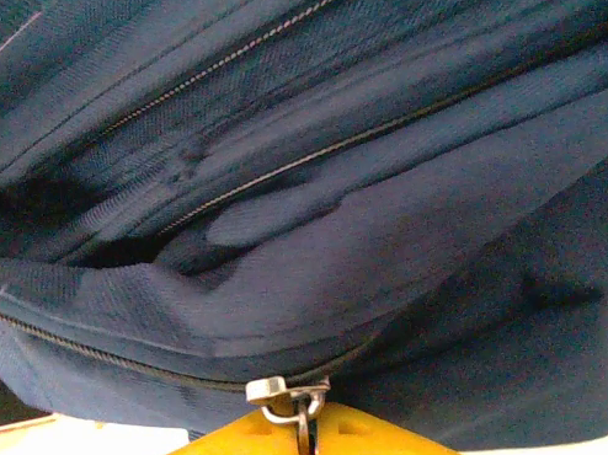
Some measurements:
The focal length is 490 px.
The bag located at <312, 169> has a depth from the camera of 9.6cm.
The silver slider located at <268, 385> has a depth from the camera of 8.0cm.
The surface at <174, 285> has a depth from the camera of 9.0cm.
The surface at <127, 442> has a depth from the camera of 21.1cm.
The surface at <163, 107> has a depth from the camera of 10.5cm.
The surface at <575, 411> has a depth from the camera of 11.7cm.
